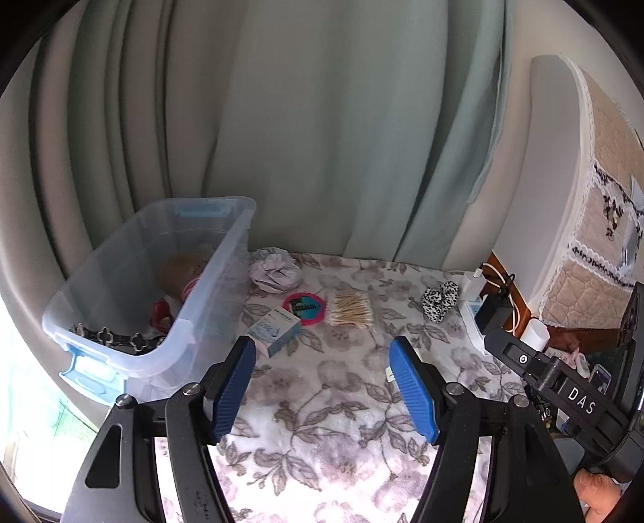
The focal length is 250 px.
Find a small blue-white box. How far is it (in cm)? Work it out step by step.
Location: (274, 331)
Edges: (263, 316), (286, 344)
Span in pixels = sqrt((286 - 263)^2 + (344 - 316)^2) = 36 px
Real span: about 5.2 cm
Distance = focal length * real span / span in pixels = 250 * 5.2 / 36 = 36.1 cm
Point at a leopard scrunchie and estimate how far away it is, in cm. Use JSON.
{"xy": [439, 302], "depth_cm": 39.0}
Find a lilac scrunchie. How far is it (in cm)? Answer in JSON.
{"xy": [274, 270], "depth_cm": 41.2}
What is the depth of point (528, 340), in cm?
29.5
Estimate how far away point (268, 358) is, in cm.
32.4
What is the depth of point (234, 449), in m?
0.217
